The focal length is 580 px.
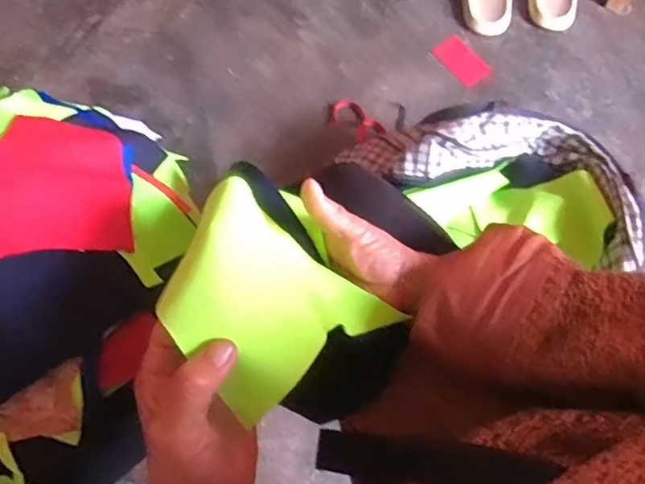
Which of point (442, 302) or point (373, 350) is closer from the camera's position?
point (442, 302)

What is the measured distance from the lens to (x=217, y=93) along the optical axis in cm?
102.2

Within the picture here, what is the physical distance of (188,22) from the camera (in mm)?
1069

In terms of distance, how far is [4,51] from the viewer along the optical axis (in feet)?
3.421

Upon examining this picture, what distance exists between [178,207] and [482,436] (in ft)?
0.922

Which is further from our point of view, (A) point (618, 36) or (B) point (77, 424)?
(A) point (618, 36)

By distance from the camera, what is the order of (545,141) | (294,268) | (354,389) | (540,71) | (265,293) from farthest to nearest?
1. (540,71)
2. (545,141)
3. (354,389)
4. (294,268)
5. (265,293)

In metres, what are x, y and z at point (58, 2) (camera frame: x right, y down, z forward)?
(-0.500, -0.454, 1.090)

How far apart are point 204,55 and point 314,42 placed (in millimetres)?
201

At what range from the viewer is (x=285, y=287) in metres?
0.364

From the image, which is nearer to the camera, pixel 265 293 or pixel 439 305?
pixel 265 293

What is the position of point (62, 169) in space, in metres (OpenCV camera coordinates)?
(-0.187, -0.052, 0.415)

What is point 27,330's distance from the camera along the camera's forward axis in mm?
376

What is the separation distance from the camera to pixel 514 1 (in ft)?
3.453

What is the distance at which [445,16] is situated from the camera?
3.526ft

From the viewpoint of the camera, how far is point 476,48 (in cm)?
104.8

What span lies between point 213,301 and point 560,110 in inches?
35.11

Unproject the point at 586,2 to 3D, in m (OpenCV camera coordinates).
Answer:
(0.489, -0.443, 1.066)

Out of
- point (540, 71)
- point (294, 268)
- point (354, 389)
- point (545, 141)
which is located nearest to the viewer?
point (294, 268)

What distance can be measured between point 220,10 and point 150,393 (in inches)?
37.23

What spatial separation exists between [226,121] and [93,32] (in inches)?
12.16

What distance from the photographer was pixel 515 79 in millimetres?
1022

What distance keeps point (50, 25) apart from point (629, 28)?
106.9cm
